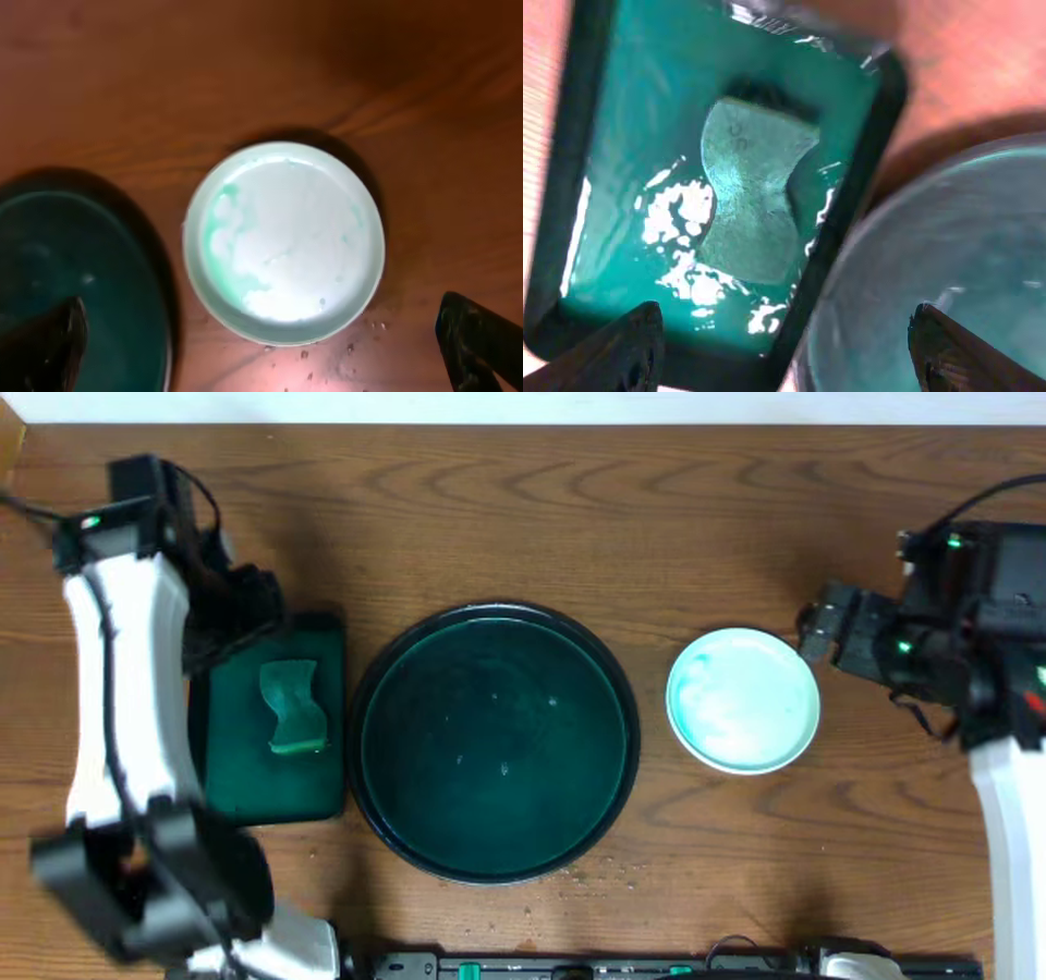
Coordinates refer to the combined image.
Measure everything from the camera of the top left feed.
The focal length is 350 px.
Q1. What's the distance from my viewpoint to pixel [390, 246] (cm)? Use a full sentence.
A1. Seen from the camera, pixel [390, 246] lies at a depth of 33.0 cm.

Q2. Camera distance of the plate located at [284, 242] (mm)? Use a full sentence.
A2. The distance between the lens and the plate located at [284, 242] is 344 mm.

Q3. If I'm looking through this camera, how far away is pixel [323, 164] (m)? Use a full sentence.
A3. In this image, the depth of pixel [323, 164] is roughly 0.329 m.

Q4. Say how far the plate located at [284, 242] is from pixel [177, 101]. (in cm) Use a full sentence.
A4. The distance of the plate located at [284, 242] from pixel [177, 101] is about 19.8 cm.

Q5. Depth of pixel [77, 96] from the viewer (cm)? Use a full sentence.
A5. The z-distance from the camera to pixel [77, 96] is 42.8 cm.

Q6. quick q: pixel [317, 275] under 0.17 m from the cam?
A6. no

